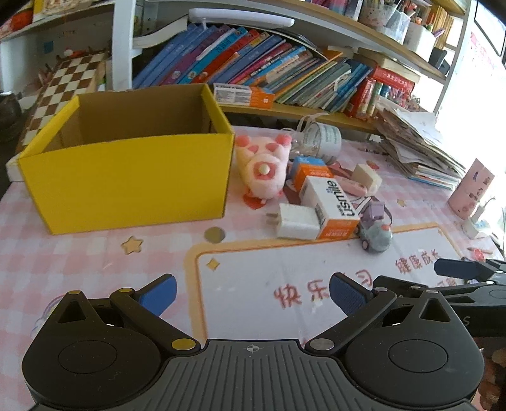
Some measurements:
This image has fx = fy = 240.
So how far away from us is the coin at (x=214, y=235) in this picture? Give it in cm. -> Approximately 28.4 cm
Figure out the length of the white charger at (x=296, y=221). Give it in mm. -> Approximately 70 mm
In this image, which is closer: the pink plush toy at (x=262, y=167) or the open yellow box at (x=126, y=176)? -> The open yellow box
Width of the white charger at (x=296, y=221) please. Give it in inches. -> Approximately 1.8 in
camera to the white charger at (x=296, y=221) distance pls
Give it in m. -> Approximately 0.289 m
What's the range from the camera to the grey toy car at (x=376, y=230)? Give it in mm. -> Approximately 298 mm
